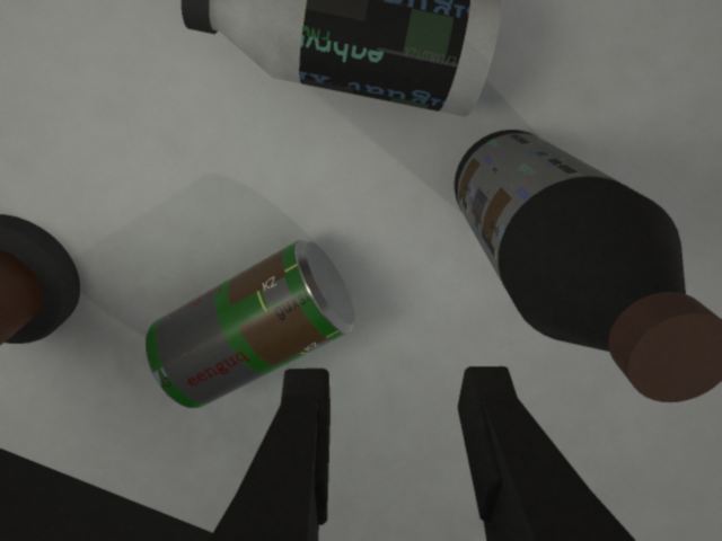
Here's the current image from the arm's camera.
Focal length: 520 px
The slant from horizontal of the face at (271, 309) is 25 degrees.
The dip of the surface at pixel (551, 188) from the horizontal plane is 90 degrees.
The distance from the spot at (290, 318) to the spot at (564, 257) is 0.164 m.
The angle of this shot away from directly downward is 24 degrees.
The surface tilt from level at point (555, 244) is 64 degrees.
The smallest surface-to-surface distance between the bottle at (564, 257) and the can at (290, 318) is 0.091 m.
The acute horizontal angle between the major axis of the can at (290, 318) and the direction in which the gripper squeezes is 30 degrees.
